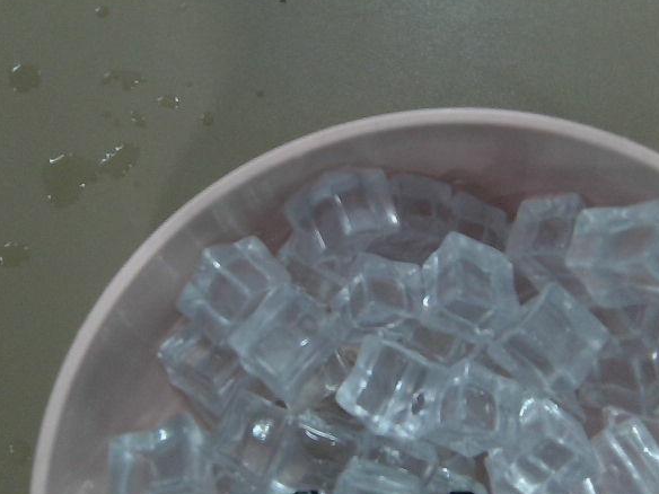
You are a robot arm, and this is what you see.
**Question:** Which one is less deep in the scene, point (70, 483) or point (6, 76)?
**Answer:** Point (70, 483).

**Question:** Check whether the distance from the camera to point (309, 222) is below 6.5 centimeters.
**Answer:** No.

**Question:** Quick one: depth of point (229, 350), in cm?
**Answer:** 15.5 centimeters.

